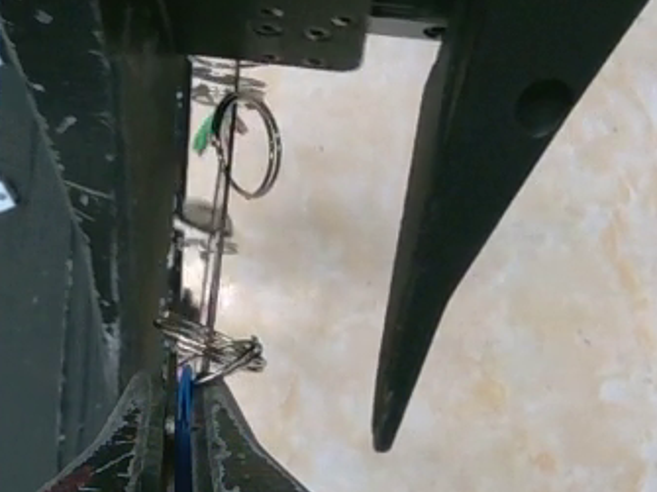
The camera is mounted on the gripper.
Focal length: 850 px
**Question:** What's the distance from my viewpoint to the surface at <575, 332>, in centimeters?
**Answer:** 49.8cm

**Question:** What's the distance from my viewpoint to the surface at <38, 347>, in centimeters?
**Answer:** 47.4cm

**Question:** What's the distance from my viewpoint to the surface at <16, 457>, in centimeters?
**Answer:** 46.7cm

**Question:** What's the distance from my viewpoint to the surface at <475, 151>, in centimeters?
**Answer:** 12.8cm

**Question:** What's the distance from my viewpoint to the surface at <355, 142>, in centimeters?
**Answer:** 50.4cm

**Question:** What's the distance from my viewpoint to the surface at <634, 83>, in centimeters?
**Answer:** 51.5cm

